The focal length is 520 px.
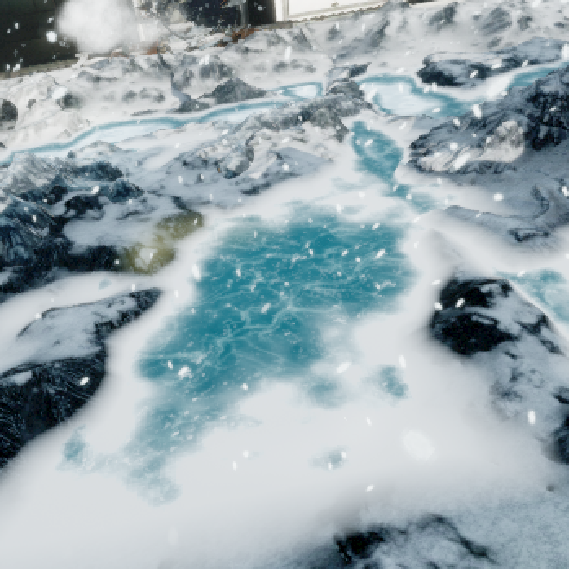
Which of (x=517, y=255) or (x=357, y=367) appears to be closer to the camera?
(x=357, y=367)

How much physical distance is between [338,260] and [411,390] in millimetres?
3022

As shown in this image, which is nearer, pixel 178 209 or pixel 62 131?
pixel 178 209

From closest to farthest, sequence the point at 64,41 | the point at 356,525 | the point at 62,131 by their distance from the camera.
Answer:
the point at 356,525 < the point at 62,131 < the point at 64,41

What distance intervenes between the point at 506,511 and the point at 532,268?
12.2ft

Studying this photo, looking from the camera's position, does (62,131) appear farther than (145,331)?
Yes

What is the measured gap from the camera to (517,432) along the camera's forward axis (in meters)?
4.41

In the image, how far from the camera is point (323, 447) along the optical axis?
4620mm

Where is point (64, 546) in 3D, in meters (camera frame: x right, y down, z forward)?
(-1.77, 2.12, 3.89)

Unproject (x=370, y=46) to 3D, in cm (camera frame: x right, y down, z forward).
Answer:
(270, -763, 1798)

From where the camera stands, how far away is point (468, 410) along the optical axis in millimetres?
4729

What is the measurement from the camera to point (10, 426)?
15.3ft

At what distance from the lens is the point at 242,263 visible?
7.92m

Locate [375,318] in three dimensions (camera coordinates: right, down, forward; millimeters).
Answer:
(1050, 432, 6256)

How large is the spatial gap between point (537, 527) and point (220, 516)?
227 cm

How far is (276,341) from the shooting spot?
6198 millimetres

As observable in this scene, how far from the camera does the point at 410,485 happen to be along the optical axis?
4.11 meters

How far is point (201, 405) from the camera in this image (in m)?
5.39

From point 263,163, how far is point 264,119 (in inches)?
90.8

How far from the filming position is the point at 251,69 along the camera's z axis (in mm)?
17419

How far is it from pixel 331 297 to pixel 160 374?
7.93ft

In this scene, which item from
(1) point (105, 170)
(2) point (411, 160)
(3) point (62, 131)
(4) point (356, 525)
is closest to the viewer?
(4) point (356, 525)

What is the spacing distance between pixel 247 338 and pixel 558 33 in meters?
16.0
